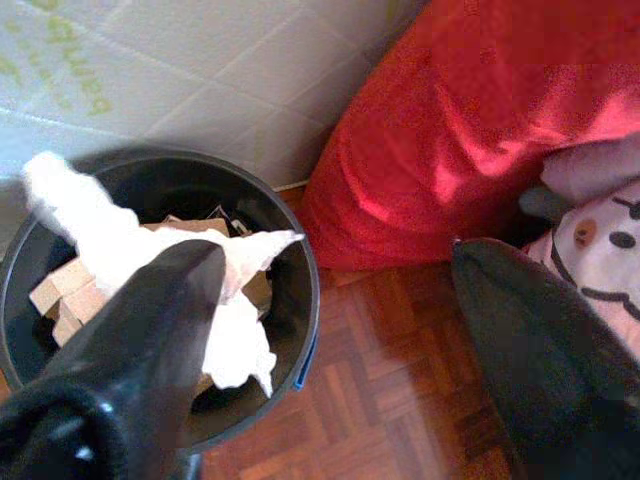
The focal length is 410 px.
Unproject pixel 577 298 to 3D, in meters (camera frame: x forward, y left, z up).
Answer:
(0.067, -0.043, -0.010)

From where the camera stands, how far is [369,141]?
1.289ft

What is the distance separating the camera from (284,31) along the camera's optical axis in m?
0.343

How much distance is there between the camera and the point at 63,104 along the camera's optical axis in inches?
12.67

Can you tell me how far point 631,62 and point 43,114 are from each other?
1.325ft

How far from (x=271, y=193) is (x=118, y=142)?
6.46 inches

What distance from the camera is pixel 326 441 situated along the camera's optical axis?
0.681 meters

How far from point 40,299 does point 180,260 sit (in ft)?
1.375

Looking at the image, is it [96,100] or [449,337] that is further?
[449,337]

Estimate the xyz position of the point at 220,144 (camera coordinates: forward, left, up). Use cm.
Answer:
(51.4, 12.5, 11.7)

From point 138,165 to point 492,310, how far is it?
0.412m

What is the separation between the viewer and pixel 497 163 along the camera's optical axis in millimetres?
356

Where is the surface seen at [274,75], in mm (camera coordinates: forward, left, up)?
(404, 44, 162)

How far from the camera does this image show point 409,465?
2.342 feet

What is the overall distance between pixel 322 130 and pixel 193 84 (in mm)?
246

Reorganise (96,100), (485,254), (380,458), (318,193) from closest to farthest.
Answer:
(485,254) → (96,100) → (318,193) → (380,458)

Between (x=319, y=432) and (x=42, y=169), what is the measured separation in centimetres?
56.1

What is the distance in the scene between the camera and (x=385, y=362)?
2.431 feet

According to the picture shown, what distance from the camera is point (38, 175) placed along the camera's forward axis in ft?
1.290

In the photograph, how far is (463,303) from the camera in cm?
9.7

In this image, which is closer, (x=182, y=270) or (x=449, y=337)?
(x=182, y=270)

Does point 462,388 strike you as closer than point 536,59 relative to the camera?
No

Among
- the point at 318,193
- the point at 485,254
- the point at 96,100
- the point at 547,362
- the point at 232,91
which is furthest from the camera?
the point at 318,193
